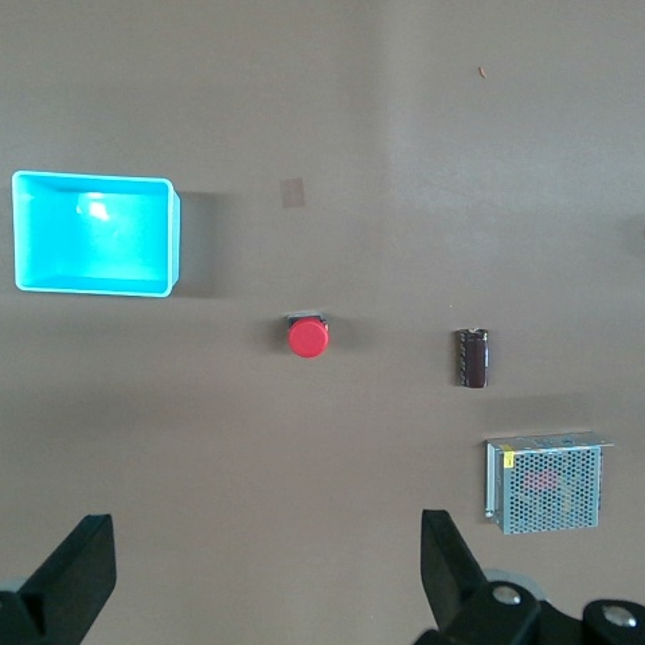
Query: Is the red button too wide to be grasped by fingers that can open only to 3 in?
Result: no
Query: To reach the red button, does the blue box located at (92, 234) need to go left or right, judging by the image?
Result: right
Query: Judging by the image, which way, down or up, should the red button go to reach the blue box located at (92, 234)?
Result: up
